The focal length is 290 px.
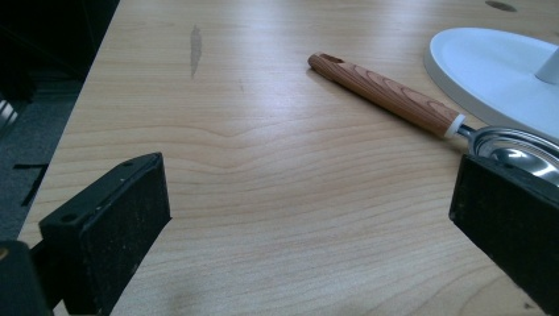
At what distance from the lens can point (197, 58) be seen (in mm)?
230

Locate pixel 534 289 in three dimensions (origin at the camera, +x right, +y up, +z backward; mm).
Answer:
(58, -30, -65)

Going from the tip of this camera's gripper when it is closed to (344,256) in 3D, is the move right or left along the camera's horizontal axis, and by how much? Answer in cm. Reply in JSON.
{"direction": "right", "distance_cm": 2.0}

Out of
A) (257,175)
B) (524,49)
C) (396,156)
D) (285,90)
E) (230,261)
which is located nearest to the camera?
(230,261)

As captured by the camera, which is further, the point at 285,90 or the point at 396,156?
the point at 285,90

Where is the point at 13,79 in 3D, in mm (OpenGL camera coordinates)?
(-960, 284, -1028)

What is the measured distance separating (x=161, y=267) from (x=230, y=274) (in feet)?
0.091

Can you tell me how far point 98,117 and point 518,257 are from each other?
20.1 cm

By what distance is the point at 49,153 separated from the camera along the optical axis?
3.072 ft

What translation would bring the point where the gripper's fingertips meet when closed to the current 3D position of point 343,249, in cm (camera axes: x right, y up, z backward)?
(2.0, -3.4, -1.7)

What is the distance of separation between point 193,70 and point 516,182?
20.6cm

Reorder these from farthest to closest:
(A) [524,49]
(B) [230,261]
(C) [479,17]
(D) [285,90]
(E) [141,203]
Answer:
(C) [479,17] > (A) [524,49] > (D) [285,90] > (B) [230,261] > (E) [141,203]

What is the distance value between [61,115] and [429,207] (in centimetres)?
129.3

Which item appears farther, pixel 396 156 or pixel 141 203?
pixel 396 156

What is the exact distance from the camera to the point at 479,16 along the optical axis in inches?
15.77

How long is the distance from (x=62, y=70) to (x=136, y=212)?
1396 mm

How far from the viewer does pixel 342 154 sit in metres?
0.173

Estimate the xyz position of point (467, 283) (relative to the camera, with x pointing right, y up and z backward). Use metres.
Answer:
(0.083, -0.056, -0.126)

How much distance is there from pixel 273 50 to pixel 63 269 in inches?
9.21

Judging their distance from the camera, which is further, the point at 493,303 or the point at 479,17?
the point at 479,17

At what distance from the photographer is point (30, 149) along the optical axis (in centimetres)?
93.8

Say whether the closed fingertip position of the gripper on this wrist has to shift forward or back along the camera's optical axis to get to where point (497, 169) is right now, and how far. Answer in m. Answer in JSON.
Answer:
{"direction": "back", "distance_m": 0.038}

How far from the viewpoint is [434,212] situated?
0.151 m

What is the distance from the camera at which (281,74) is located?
22.8cm

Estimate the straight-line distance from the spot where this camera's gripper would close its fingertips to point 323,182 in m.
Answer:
0.045

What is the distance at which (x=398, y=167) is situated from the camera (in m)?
0.171

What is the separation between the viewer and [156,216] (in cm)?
8.2
